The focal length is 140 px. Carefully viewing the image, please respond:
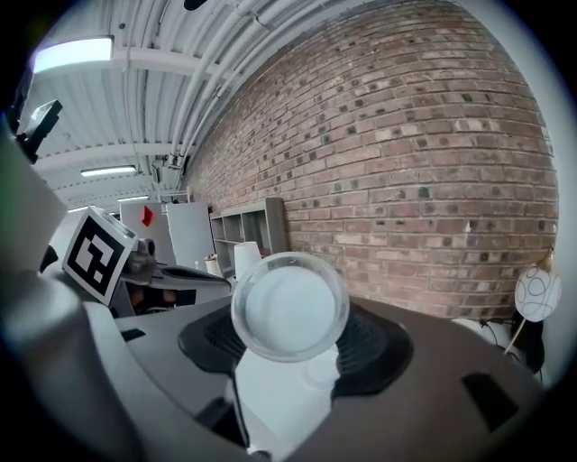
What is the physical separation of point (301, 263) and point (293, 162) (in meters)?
0.723

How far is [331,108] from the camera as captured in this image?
49.7cm

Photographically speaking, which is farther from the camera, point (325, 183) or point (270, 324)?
point (325, 183)

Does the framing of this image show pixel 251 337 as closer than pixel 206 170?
Yes

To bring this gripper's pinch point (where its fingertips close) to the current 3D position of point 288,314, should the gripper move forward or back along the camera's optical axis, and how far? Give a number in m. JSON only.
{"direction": "back", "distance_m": 0.042}

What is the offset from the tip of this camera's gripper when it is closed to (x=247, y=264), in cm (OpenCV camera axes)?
(-20.1, 11.3, 50.4)

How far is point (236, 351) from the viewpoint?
0.064m

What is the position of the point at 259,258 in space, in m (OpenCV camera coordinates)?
(-0.161, 0.144, 0.654)

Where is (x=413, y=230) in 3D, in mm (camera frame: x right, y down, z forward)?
(441, 4, 400)

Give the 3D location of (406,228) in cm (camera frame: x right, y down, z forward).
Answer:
(42.0, -0.2, 41.6)

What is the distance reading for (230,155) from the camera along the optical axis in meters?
1.121

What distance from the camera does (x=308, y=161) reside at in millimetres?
632

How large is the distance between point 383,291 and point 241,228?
1.058 m

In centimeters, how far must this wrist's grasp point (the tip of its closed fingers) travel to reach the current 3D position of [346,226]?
52.9

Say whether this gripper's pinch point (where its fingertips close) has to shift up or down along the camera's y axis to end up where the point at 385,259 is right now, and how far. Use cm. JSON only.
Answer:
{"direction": "down", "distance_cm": 6.8}

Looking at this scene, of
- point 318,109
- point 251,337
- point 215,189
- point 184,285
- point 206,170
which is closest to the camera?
point 251,337

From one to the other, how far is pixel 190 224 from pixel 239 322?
1.739 metres

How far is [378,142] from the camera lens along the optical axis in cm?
42.0

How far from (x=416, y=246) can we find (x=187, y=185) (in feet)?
12.571

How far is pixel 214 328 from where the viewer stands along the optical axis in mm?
54

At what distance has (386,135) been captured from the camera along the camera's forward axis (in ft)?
1.290

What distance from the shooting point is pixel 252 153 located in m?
0.903

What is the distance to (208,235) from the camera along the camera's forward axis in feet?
5.030

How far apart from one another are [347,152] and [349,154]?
1.2 centimetres

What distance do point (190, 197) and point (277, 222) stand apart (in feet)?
8.831

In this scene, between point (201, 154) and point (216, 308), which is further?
point (201, 154)

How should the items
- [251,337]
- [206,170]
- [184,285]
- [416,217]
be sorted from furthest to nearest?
1. [206,170]
2. [416,217]
3. [184,285]
4. [251,337]
